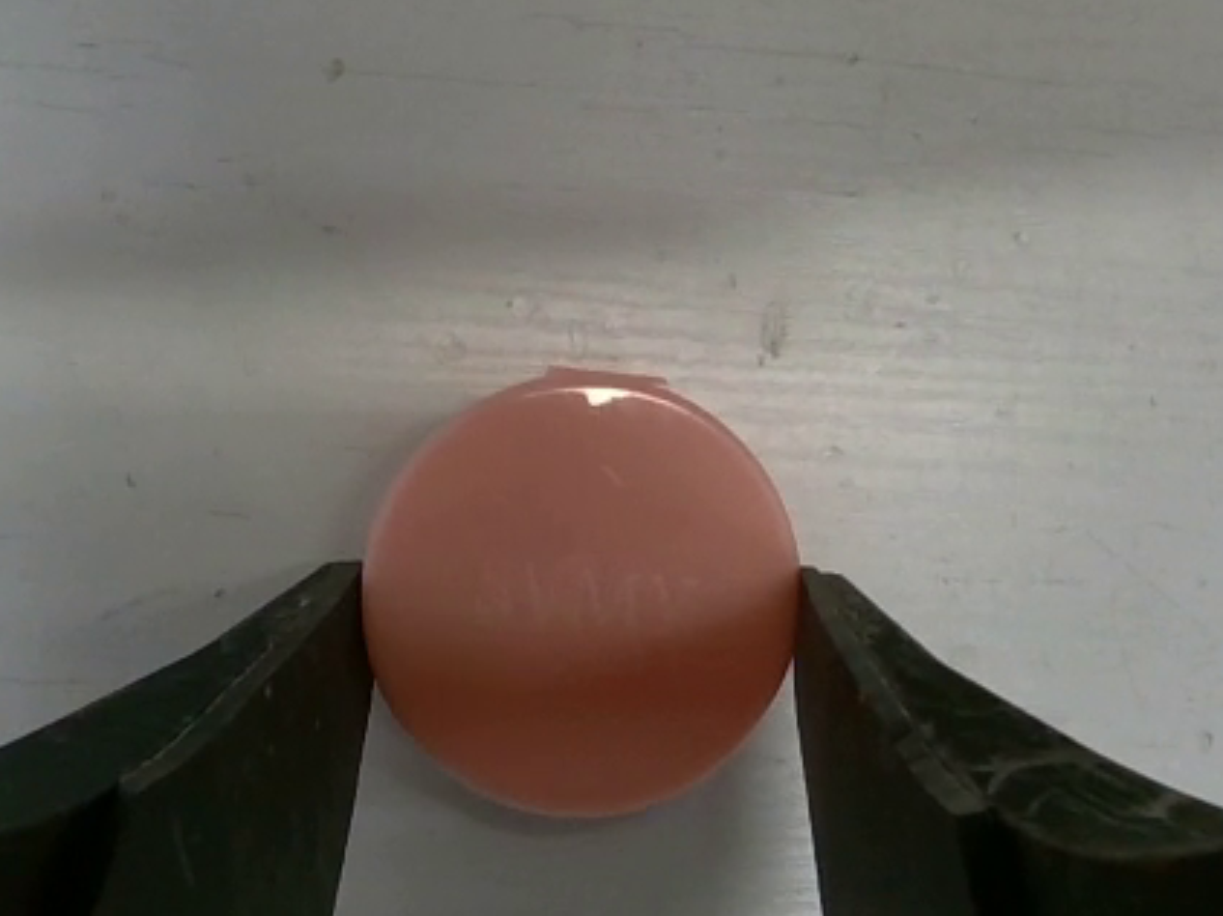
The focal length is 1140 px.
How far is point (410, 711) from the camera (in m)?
0.14
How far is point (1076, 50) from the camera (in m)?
0.17
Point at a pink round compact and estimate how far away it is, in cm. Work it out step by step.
Position in the image: (578, 566)
Opposite edges: (428, 750), (737, 440)
Size in the image = √((737 − 428)² + (750 − 440)²) = 438 px
Physical size ≈ 5.4 cm
Distance from the camera = focal length × physical size / size in the image = 1140 × 5.4 / 438 = 14.1 cm
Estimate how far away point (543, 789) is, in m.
0.14
